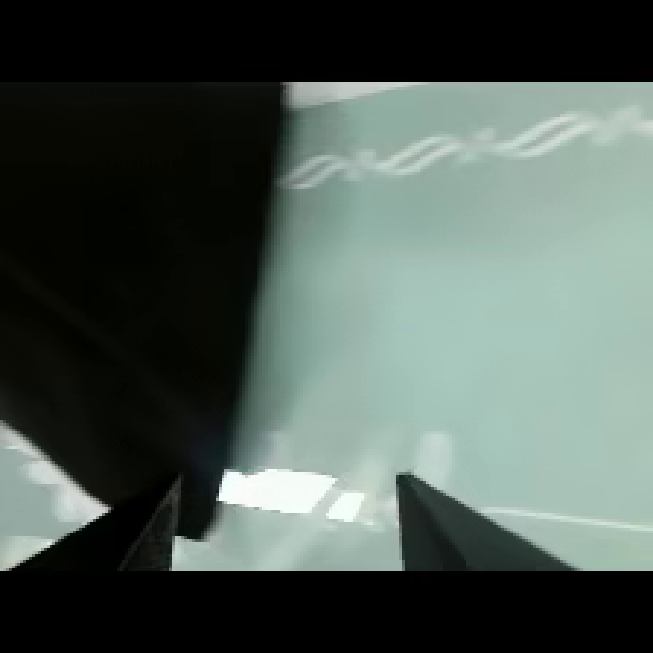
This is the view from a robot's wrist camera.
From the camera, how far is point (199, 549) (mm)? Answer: approx. 320 millimeters
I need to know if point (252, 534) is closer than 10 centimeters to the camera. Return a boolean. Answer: false
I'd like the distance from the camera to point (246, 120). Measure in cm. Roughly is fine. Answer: approx. 21 centimeters
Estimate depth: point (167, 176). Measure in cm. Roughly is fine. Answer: approx. 23 centimeters
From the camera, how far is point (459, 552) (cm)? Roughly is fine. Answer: approx. 15 centimeters
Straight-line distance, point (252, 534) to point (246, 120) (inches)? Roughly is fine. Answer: approx. 7 inches
